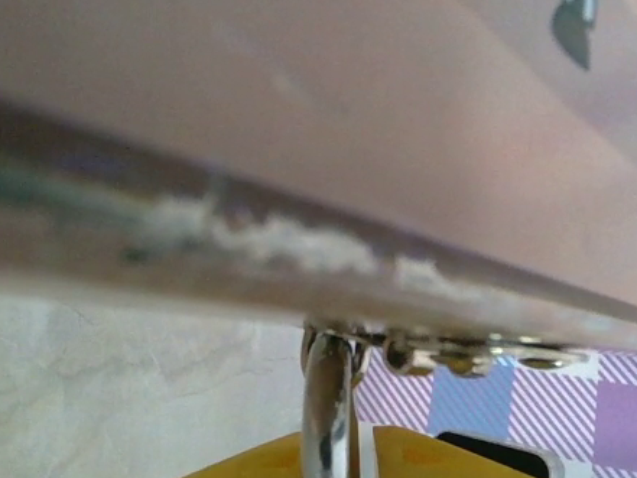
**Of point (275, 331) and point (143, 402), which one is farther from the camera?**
Point (275, 331).

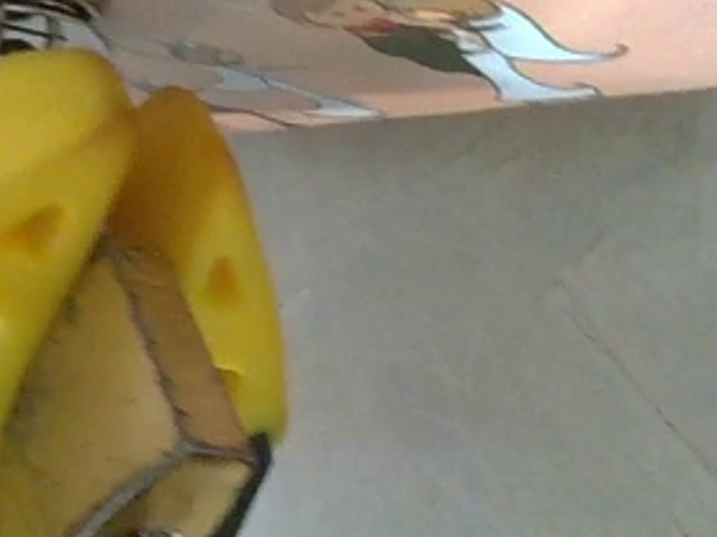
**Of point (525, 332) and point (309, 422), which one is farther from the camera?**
Point (309, 422).

